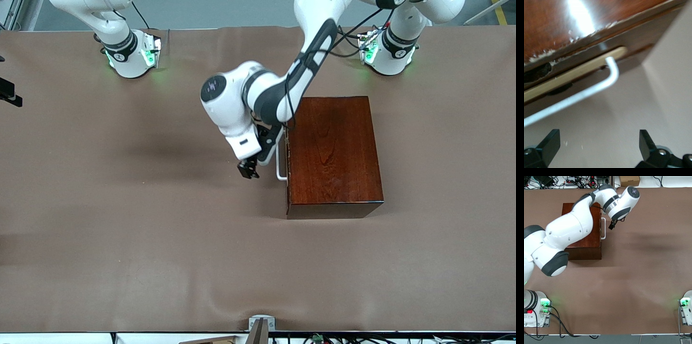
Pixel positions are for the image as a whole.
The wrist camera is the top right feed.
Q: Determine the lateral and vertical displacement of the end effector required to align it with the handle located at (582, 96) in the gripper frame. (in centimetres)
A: left: 1.9 / up: 5.1
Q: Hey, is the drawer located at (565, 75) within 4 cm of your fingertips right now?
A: nope
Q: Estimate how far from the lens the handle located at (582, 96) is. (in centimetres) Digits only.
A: 15.3
